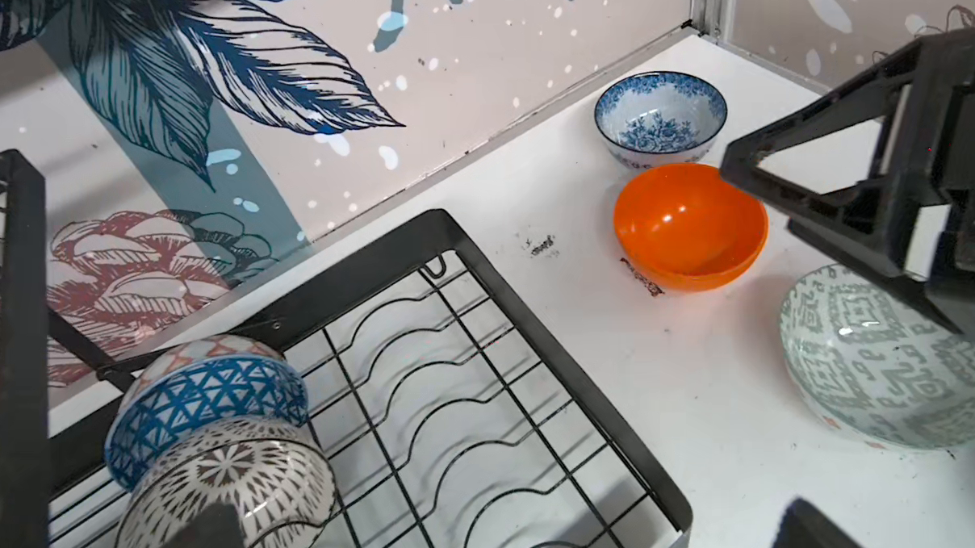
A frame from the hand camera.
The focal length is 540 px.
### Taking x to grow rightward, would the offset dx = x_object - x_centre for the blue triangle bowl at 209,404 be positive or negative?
negative

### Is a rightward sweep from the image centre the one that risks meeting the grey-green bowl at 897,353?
yes

